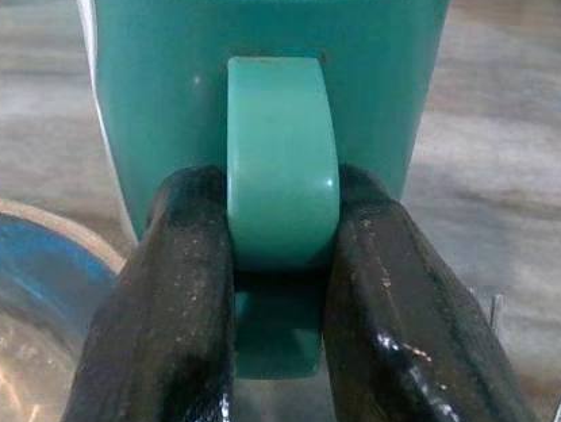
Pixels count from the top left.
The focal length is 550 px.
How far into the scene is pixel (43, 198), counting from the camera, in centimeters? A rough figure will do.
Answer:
Somewhere near 19 cm.
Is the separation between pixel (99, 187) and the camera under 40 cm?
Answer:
Yes
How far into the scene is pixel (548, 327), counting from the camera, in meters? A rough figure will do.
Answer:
It's roughly 0.15 m from the lens.
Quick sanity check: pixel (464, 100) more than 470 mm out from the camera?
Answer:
No
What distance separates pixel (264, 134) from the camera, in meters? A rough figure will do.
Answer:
0.08 m, roughly.
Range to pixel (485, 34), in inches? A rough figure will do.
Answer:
Around 12 in.
